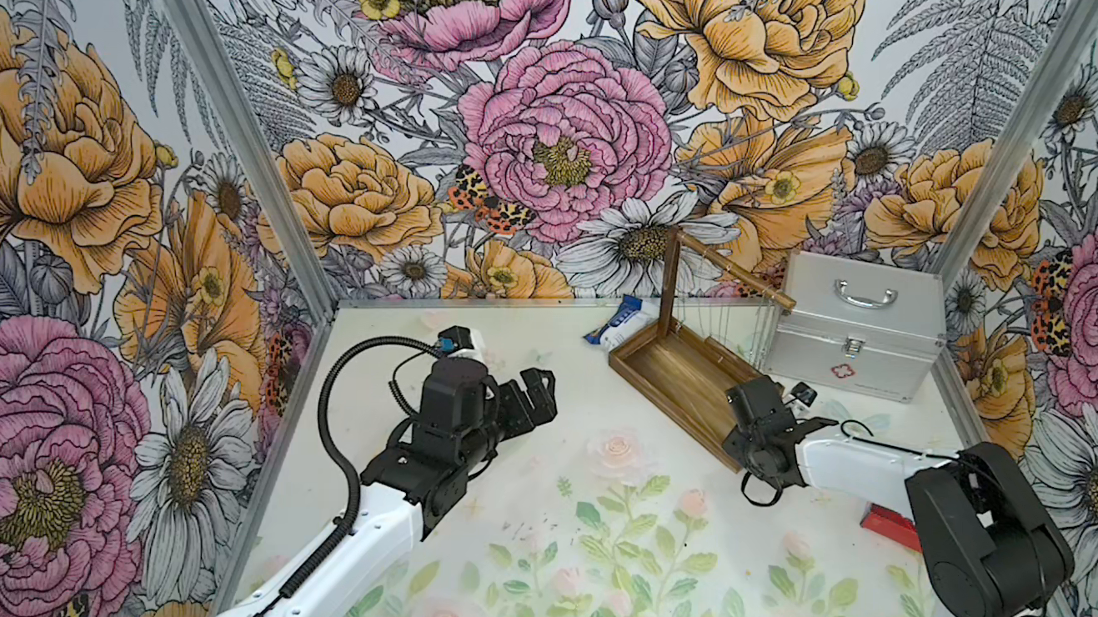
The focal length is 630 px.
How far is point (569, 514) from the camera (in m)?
0.958
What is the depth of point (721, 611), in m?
0.868
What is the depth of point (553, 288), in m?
1.265
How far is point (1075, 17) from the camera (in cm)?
85.6
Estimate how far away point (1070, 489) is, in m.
0.910
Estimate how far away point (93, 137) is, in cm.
70.4
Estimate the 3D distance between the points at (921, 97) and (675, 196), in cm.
40.0
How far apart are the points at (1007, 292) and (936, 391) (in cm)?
19.8
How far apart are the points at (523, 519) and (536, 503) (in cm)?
3.2
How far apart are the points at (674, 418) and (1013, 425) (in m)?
0.552
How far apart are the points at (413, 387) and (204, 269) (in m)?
0.360
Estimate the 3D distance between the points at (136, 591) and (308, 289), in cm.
61.2
